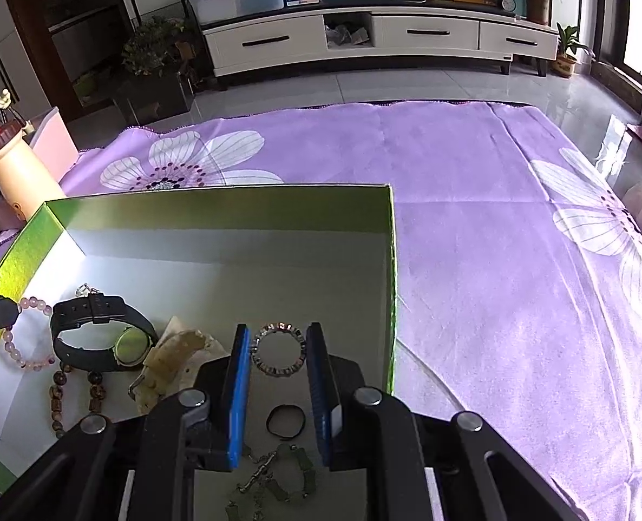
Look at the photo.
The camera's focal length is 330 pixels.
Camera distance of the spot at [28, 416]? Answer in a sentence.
The spot at [28, 416] appears at a camera distance of 15.8 centimetres.

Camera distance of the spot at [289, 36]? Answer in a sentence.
The spot at [289, 36] appears at a camera distance of 137.2 centimetres.

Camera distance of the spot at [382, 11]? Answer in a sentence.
The spot at [382, 11] appears at a camera distance of 127.8 centimetres.

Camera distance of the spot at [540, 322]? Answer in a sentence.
The spot at [540, 322] appears at a camera distance of 18.7 centimetres.

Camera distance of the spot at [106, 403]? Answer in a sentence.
The spot at [106, 403] appears at a camera distance of 17.1 centimetres.

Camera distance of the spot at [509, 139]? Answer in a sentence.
The spot at [509, 139] appears at a camera distance of 32.2 centimetres.

